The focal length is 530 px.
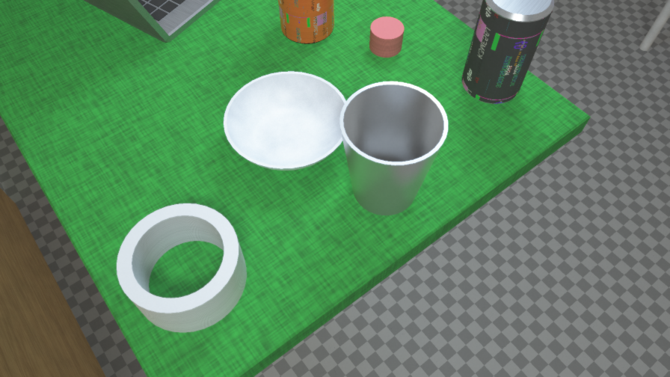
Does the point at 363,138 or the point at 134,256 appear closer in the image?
the point at 134,256

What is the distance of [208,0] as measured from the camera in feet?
2.226

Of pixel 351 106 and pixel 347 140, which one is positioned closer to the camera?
pixel 347 140

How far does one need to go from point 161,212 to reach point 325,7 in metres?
0.306

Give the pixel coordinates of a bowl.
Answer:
(285, 120)

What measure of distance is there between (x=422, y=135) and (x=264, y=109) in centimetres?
18.5

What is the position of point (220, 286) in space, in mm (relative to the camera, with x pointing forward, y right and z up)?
(430, -92, -79)

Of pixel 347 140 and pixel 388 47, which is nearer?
pixel 347 140

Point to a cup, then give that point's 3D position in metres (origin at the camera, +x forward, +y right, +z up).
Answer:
(390, 137), at (0.522, 0.054, 0.050)

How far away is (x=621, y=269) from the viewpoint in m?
1.266

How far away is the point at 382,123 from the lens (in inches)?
20.04

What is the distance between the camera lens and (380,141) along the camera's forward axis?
527 millimetres

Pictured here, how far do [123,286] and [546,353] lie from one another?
1004 millimetres

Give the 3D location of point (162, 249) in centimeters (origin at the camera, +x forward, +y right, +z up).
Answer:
(49.2, -15.9, -5.6)

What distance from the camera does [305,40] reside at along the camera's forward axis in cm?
64.2

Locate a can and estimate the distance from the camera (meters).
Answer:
(504, 47), 0.526 meters

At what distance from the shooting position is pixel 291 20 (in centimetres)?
62.2

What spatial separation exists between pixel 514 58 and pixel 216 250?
349 millimetres

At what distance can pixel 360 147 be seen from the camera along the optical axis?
519mm

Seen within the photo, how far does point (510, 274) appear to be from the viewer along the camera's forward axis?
1.260 m
